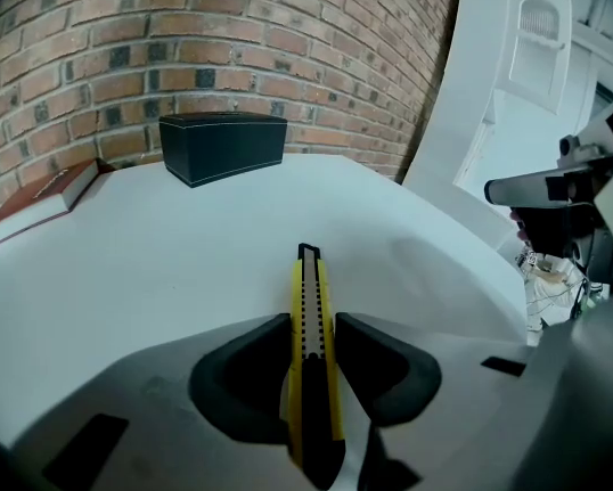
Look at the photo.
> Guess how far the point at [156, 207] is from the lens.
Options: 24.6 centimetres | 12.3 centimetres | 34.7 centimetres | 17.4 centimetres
17.4 centimetres
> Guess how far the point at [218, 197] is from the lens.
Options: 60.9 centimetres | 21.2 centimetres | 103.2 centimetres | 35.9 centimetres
21.2 centimetres
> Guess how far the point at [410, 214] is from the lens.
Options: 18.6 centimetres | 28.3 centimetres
28.3 centimetres
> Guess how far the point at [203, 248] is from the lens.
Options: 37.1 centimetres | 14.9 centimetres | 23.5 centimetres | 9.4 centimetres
14.9 centimetres
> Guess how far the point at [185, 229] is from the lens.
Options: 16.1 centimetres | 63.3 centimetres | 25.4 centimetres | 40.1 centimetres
16.1 centimetres
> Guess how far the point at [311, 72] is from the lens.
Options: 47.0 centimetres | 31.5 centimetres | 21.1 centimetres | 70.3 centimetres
31.5 centimetres
